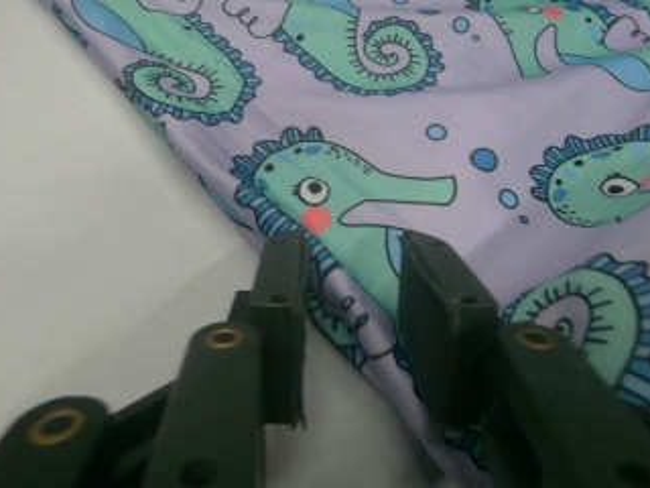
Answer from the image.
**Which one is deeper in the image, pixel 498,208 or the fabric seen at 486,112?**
the fabric seen at 486,112

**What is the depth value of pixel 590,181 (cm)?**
It's about 11.9 centimetres away.

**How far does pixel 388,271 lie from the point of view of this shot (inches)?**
3.9 inches, roughly.

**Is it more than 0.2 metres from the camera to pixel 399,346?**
No.

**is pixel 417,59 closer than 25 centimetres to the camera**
Yes.

